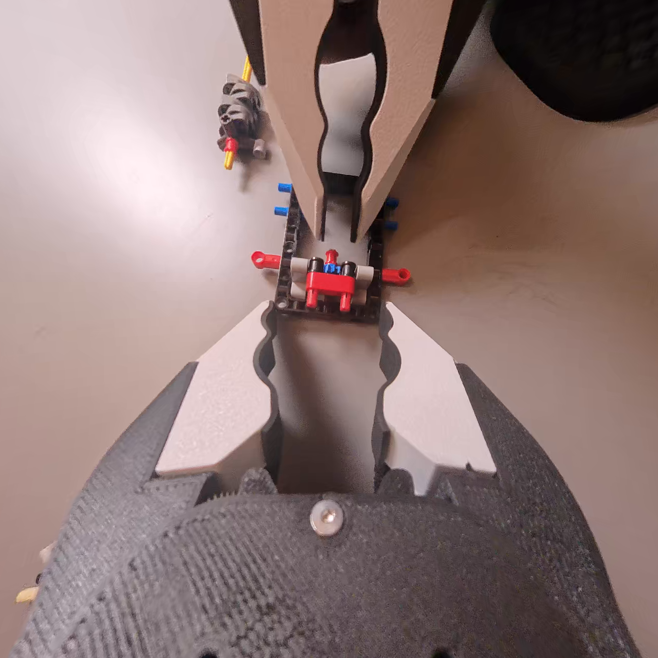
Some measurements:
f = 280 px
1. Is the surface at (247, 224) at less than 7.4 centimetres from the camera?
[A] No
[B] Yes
A
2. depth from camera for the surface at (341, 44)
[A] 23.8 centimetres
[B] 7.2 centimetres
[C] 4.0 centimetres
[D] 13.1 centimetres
D
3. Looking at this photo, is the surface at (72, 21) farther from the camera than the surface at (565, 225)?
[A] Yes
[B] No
A
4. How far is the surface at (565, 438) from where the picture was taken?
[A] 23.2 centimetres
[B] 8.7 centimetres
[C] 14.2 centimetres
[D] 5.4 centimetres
C
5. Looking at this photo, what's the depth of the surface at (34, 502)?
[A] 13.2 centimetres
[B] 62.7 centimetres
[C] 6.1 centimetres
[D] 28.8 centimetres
A
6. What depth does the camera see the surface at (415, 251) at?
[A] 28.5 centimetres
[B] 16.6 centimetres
B
